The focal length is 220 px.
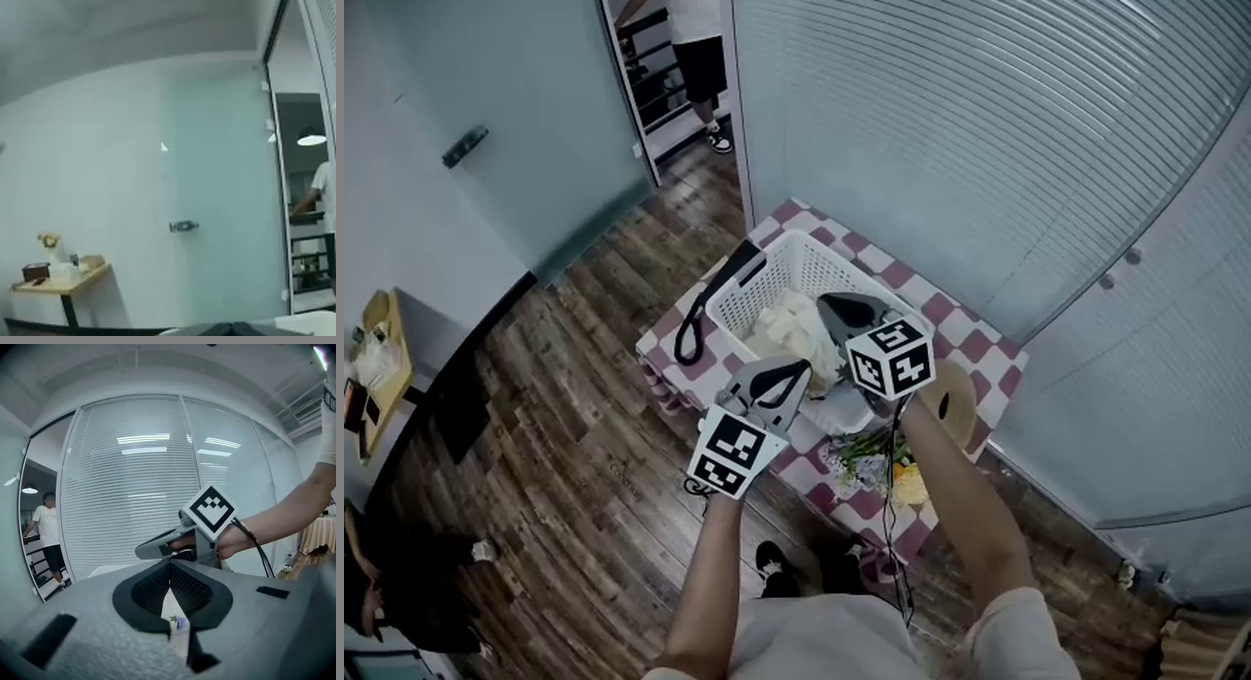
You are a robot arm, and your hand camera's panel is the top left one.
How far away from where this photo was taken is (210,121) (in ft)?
5.84

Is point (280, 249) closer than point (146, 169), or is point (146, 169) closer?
point (280, 249)

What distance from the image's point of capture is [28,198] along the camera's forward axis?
7.035 ft

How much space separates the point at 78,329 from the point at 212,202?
62.79 inches

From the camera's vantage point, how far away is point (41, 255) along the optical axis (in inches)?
80.45

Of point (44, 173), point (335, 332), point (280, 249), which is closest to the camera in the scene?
point (335, 332)

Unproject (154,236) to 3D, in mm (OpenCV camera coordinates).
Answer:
(-121, 552, 1763)

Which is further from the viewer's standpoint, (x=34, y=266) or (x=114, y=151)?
(x=114, y=151)

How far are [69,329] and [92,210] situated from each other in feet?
4.08

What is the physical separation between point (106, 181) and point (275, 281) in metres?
1.66

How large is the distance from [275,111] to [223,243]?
3.831 feet

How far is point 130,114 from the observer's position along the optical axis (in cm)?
197.8

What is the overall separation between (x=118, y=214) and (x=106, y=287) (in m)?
0.68

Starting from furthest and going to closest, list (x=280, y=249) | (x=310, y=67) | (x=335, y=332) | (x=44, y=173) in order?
(x=44, y=173), (x=310, y=67), (x=280, y=249), (x=335, y=332)

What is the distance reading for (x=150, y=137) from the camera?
1.89 meters

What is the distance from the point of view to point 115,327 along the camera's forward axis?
1.76 metres

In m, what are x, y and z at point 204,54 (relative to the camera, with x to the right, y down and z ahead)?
(0.286, -1.033, 1.929)

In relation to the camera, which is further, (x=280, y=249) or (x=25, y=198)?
(x=25, y=198)

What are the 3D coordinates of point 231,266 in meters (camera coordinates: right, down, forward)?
(0.488, 0.782, 1.563)

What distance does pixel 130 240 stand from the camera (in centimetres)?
181.6

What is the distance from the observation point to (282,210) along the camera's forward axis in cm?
151.4

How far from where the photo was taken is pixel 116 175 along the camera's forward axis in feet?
6.30

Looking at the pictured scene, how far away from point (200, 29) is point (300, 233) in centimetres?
216.1
